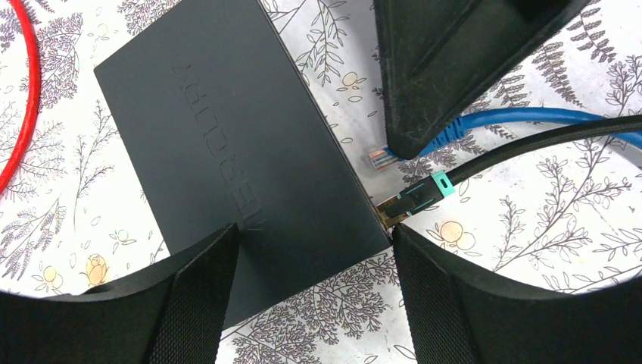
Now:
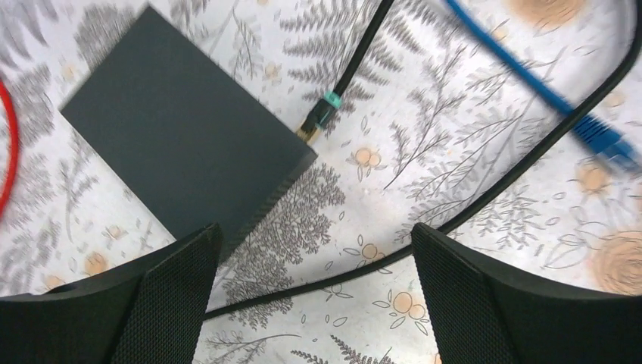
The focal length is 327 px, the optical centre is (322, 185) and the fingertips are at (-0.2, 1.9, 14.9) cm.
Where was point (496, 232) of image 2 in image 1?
out of view
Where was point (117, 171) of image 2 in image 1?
[137, 164]
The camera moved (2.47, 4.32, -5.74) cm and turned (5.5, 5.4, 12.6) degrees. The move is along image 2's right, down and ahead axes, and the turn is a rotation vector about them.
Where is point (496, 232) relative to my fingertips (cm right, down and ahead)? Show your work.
Same point in image 1: out of view, so can't triangulate
Depth ≈ 19.5 cm
Right of the camera = (x − centre x) × depth ÷ focal length = (496 − 322) × 19.5 ÷ 327 = 10.4 cm
Down from the camera = (y − centre y) × depth ÷ focal length = (232 − 185) × 19.5 ÷ 327 = 2.8 cm
From the fingertips = (right, down, depth) − fingertips = (10.4, 2.8, 19.5) − (-0.2, 1.9, 14.9) = (10.6, 0.9, 4.6) cm
Would closing now pinch that exact spot? no
